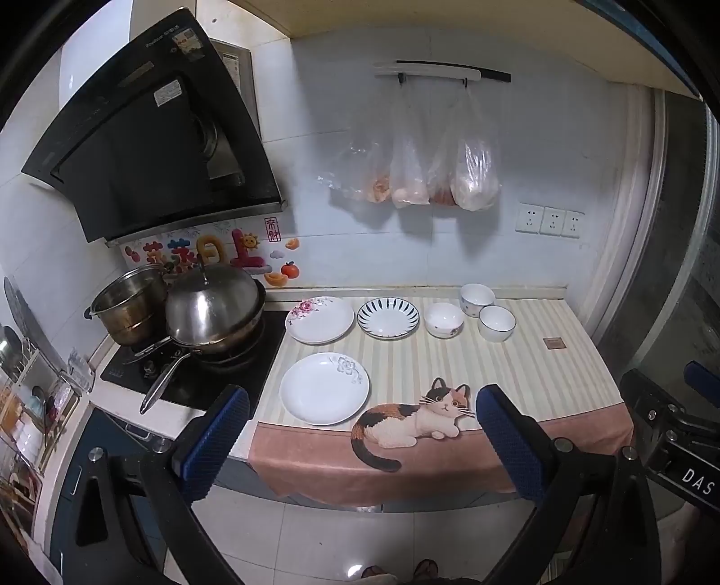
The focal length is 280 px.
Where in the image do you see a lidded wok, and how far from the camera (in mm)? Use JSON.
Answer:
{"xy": [211, 310], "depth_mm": 577}

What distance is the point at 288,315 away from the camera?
814mm

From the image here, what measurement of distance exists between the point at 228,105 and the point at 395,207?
0.490 m

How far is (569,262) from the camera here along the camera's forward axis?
2.454 feet

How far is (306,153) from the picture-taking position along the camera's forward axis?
621mm

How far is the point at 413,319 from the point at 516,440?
723 mm

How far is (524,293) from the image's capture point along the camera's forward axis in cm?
83.5

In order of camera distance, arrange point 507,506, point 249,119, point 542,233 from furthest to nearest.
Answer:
point 507,506
point 542,233
point 249,119

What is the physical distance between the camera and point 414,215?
0.718m

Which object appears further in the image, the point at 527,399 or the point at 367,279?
the point at 367,279

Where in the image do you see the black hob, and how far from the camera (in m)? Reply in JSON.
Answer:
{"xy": [189, 383], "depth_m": 0.639}

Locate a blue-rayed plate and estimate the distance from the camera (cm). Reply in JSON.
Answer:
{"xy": [389, 318], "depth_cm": 81.6}

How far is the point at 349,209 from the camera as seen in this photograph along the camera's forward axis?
2.357 ft

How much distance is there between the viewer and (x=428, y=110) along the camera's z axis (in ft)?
1.703

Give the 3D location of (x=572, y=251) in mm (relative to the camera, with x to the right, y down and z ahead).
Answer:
(713, -183, 720)

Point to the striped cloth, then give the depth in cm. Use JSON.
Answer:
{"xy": [518, 360], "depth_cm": 64.7}

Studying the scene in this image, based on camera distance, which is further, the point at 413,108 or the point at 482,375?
the point at 482,375

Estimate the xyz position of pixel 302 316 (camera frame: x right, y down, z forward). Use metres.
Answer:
(-0.185, 0.035, 0.848)

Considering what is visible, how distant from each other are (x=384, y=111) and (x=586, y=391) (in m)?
0.857

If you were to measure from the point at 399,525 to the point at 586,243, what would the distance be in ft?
4.300

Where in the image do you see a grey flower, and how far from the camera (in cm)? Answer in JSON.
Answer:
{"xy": [324, 389], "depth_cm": 63.2}

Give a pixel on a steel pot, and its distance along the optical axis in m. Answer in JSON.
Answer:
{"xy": [128, 304], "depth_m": 0.593}

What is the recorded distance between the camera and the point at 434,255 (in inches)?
31.12
